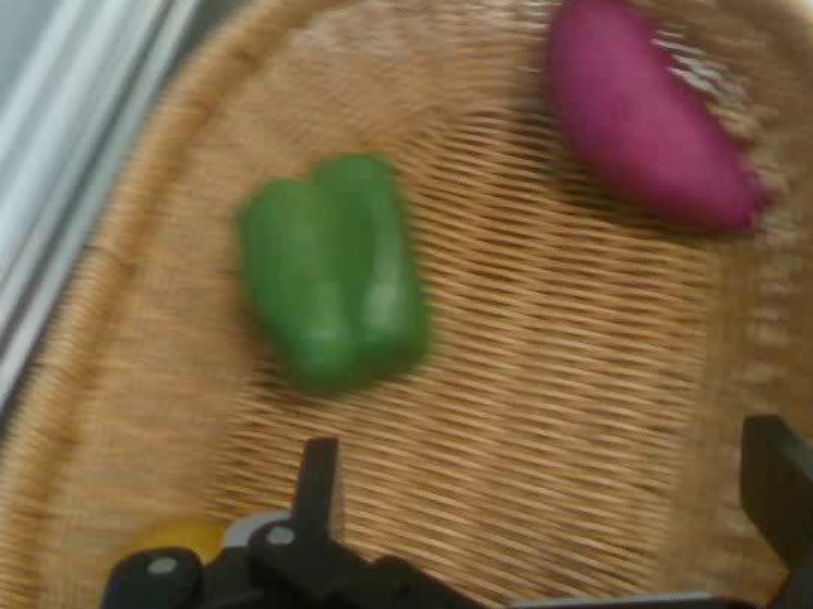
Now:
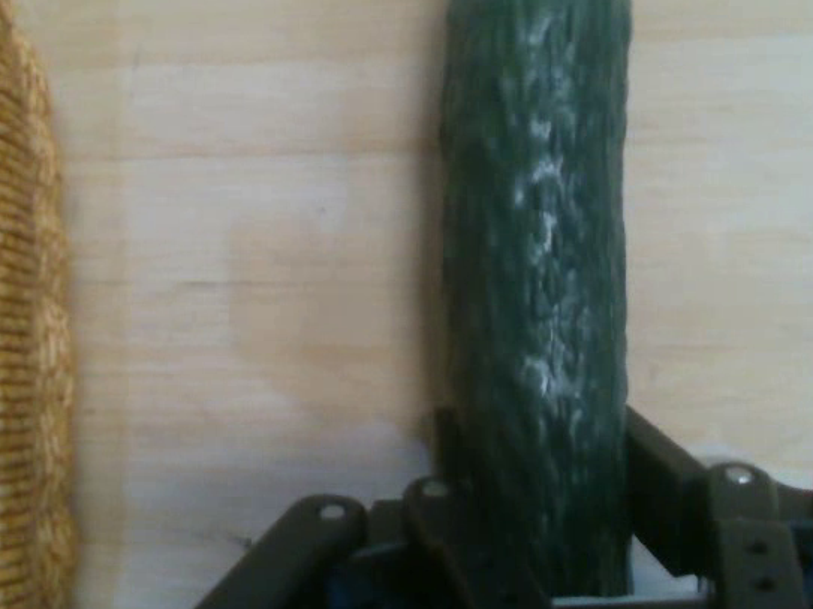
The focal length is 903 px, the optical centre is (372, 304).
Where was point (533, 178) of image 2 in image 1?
out of view
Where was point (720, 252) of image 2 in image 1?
out of view
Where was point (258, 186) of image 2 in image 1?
out of view
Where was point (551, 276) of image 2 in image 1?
out of view
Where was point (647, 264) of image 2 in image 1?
out of view
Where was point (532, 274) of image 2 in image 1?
out of view
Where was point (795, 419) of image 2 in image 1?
out of view
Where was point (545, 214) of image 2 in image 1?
out of view
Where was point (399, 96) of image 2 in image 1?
out of view
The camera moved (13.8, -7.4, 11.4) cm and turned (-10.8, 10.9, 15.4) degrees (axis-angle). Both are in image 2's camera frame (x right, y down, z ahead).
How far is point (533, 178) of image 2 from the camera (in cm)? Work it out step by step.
Same point in image 1: out of view, so can't triangulate
Estimated depth ≈ 15.8 cm
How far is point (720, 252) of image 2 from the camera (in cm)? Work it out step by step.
Same point in image 1: out of view, so can't triangulate
Estimated depth ≈ 20.2 cm
